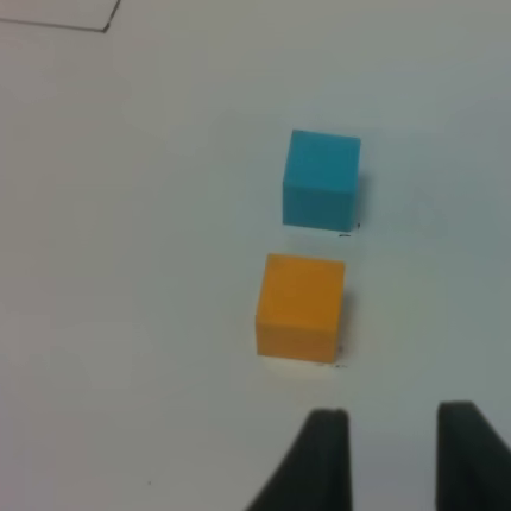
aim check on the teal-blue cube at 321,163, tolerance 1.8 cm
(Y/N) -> N
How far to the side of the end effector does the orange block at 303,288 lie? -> 3.1 cm to the left
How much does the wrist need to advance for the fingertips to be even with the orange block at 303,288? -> 22.6 cm
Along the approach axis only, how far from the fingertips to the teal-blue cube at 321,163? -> 29.2 cm
